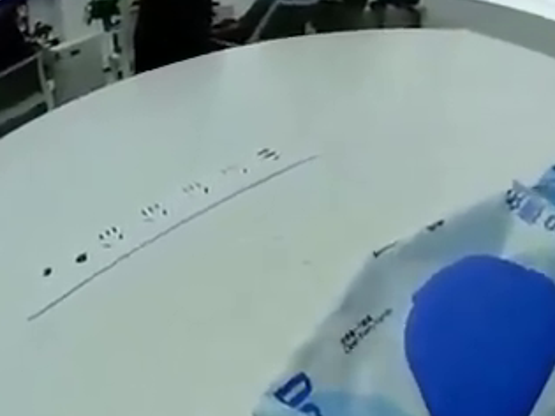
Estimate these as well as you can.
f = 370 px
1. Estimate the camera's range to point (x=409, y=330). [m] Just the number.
0.136
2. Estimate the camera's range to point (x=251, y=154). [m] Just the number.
0.381
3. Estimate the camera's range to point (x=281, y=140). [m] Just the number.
0.405
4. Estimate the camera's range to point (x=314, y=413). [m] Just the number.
0.107
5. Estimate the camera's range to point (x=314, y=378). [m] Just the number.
0.118
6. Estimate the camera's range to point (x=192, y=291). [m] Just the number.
0.234
